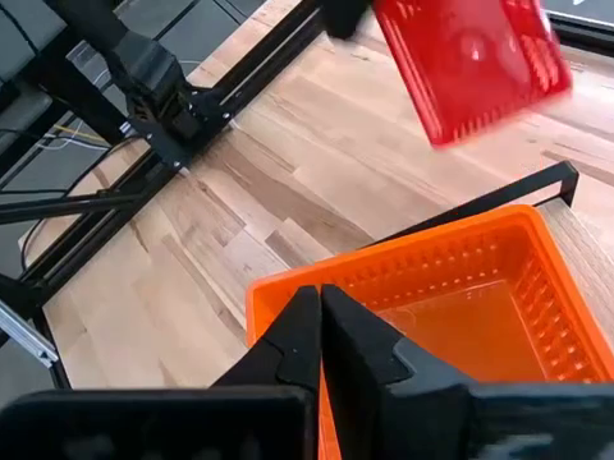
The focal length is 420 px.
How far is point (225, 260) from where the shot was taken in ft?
1.747

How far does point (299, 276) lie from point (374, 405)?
0.175m

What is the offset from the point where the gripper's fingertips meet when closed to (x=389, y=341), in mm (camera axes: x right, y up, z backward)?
(11, -1, 36)

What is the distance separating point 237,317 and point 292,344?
429 mm

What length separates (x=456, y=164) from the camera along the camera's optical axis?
18.85 inches

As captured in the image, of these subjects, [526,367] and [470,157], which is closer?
[526,367]

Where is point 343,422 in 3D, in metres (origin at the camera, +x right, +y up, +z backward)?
(0.007, -0.038, -0.081)

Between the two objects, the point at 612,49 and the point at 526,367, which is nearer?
the point at 526,367

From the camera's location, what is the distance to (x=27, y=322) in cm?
59.2

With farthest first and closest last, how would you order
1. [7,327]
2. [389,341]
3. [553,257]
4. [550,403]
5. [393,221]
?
[7,327]
[393,221]
[553,257]
[389,341]
[550,403]

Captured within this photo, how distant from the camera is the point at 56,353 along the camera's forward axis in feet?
1.837

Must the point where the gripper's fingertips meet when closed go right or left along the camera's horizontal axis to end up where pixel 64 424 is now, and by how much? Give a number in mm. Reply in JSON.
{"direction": "left", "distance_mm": 25}

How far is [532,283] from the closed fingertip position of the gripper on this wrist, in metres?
0.162

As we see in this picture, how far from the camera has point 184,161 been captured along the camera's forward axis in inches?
25.13

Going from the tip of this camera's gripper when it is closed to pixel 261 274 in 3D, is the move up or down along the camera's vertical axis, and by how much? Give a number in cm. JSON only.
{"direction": "down", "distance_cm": 3.4}

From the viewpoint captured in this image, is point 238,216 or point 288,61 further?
point 288,61

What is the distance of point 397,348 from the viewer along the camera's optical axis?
72mm

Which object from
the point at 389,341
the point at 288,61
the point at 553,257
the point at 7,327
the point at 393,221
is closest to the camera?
the point at 389,341

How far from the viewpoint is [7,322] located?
55.4cm

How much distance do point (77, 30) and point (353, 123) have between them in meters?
0.361

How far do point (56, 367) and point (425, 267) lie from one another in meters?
0.540

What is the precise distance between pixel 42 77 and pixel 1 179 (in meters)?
0.248

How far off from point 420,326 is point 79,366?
0.479m

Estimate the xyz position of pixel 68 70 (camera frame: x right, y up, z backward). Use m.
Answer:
(-0.473, 0.316, -0.791)

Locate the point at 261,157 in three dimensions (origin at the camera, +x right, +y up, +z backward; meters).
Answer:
(-0.066, 0.105, -0.599)

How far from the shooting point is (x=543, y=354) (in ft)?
0.735

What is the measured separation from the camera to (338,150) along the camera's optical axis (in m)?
0.553
